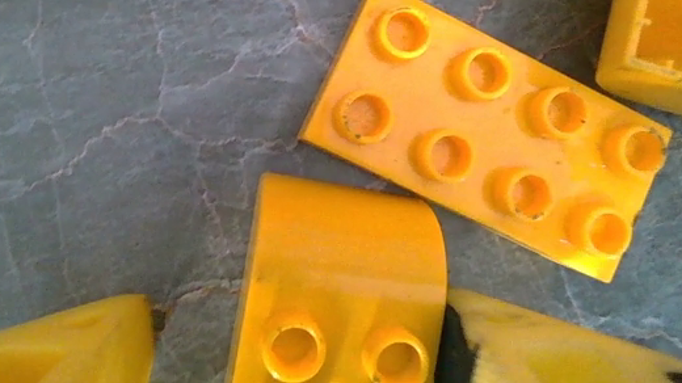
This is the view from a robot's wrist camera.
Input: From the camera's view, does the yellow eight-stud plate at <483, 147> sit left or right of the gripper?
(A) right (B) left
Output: A
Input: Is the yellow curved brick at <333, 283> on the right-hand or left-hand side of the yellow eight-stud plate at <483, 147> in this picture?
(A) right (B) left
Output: B
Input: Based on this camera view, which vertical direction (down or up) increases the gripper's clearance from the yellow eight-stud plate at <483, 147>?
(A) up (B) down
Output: B
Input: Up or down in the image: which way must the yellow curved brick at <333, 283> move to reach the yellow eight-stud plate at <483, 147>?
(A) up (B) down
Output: A
